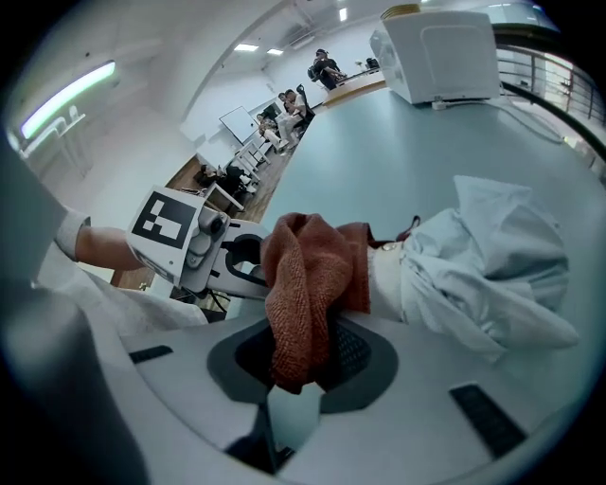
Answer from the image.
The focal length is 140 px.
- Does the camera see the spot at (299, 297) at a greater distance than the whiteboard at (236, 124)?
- no
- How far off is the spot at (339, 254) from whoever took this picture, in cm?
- 10 centimetres
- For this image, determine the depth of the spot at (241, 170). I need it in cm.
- 278 centimetres
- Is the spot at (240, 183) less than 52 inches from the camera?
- no
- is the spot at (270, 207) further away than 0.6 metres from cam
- no
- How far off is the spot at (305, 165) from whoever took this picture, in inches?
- 15 inches
